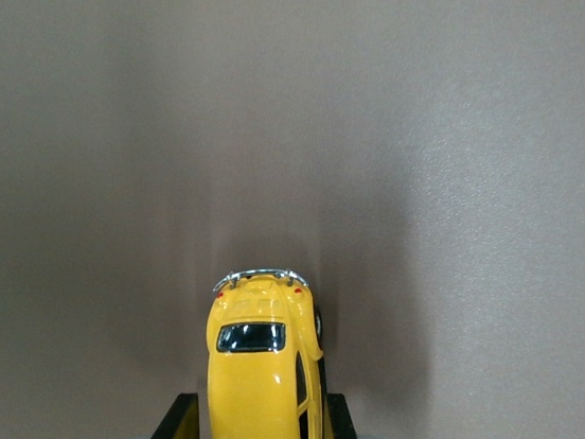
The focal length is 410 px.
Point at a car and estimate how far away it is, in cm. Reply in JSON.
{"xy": [267, 402], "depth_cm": 14.8}
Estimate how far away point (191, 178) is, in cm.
18.4
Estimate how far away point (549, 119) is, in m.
0.15
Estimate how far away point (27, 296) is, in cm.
20.4
